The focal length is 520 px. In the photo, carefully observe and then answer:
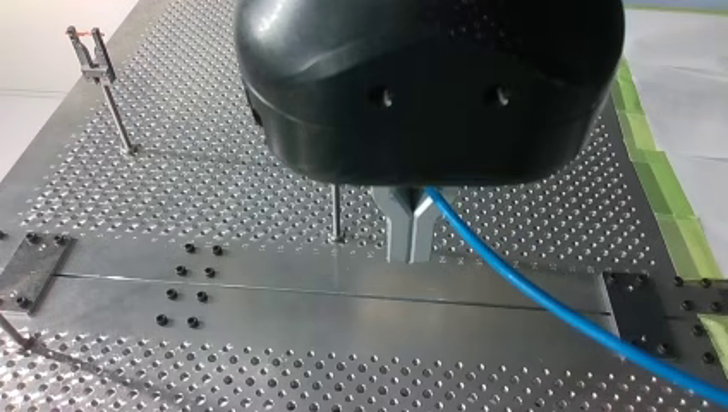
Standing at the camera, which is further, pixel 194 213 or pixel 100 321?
pixel 194 213

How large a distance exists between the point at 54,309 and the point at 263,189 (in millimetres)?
253

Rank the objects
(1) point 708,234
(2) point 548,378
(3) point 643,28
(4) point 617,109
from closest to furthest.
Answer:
1. (2) point 548,378
2. (1) point 708,234
3. (4) point 617,109
4. (3) point 643,28

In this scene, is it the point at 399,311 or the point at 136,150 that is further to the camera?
the point at 136,150

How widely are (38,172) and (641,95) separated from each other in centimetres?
85.5

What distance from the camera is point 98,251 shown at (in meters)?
0.57

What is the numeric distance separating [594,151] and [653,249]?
169mm

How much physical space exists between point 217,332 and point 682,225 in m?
0.55

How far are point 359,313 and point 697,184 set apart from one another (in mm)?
485

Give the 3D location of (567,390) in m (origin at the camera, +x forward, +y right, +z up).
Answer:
(0.478, 0.180, -0.154)

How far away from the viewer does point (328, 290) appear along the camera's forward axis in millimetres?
546

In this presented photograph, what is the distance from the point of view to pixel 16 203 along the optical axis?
0.61 m

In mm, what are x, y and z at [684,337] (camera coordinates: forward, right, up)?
(521, 313, -115)

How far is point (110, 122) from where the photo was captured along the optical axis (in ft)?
2.35

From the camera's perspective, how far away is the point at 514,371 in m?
0.49

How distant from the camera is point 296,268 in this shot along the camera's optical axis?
0.56 meters

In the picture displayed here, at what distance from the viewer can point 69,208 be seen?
60.9 centimetres

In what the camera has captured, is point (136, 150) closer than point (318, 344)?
No

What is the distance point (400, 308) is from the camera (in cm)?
53.5

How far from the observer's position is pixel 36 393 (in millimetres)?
460

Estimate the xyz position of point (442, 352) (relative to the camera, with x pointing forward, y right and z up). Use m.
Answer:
(0.502, 0.069, -0.126)

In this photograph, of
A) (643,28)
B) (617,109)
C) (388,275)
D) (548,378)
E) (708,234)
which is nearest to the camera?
(548,378)

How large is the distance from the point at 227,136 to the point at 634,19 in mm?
774
